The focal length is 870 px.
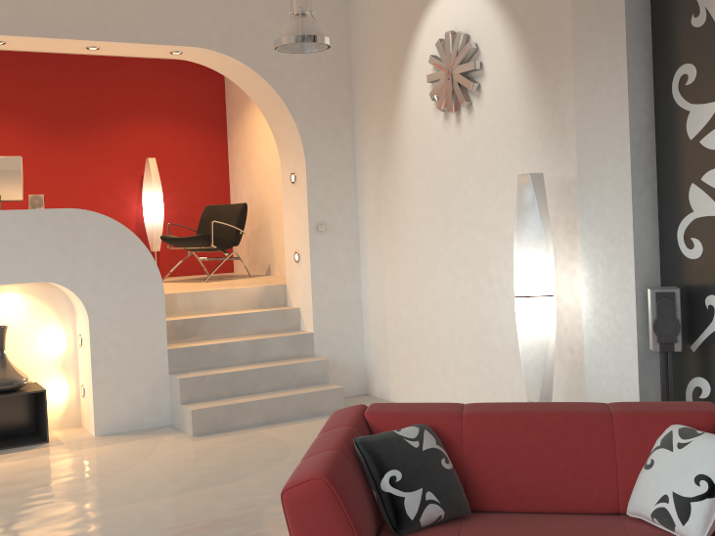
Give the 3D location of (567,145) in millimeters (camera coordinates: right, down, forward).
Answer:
(1308, -765, 5409)

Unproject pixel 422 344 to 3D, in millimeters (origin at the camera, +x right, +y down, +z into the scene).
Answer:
(515, 612, 6962)

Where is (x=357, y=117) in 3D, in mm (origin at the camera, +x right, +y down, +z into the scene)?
(0, -1321, 7597)

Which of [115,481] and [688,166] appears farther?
[115,481]

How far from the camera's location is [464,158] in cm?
632

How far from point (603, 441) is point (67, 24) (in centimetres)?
497

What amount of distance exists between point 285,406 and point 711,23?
4.09 metres

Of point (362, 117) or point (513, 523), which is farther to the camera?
point (362, 117)

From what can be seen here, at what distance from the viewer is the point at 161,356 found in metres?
6.83

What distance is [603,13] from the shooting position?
15.8ft

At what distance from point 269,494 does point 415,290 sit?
97.7 inches

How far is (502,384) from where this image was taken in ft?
20.1

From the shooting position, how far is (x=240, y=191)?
10.0 meters

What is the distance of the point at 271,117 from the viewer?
7659mm

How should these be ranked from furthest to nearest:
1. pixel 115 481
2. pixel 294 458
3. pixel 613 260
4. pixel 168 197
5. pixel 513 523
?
pixel 168 197 > pixel 294 458 > pixel 115 481 > pixel 613 260 > pixel 513 523

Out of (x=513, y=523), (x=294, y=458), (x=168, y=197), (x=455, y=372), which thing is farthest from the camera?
(x=168, y=197)

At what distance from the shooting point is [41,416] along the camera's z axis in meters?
6.59

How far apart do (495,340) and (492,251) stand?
24.8 inches

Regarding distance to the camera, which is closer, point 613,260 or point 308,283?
point 613,260

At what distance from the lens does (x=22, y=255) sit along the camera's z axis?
6283 millimetres

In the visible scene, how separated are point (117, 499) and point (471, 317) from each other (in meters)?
2.78

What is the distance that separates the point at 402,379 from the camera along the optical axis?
7.25m

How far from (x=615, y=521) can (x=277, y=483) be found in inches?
94.7
